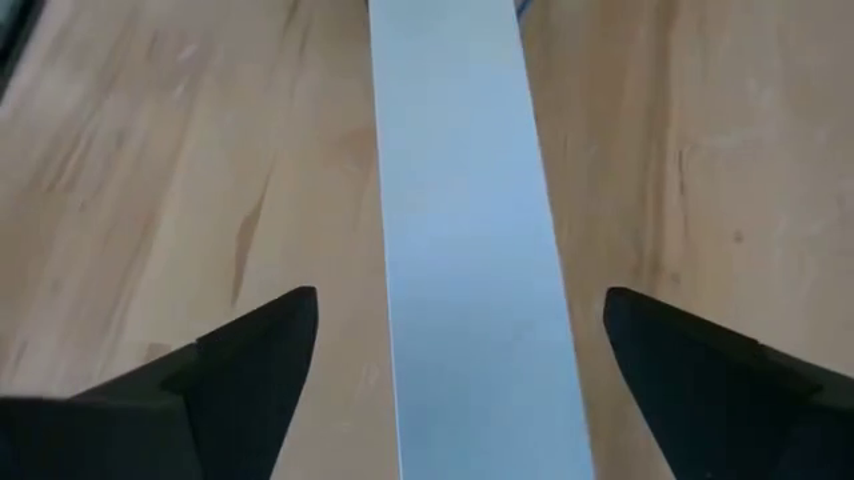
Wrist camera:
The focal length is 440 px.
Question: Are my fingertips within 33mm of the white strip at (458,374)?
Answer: Yes

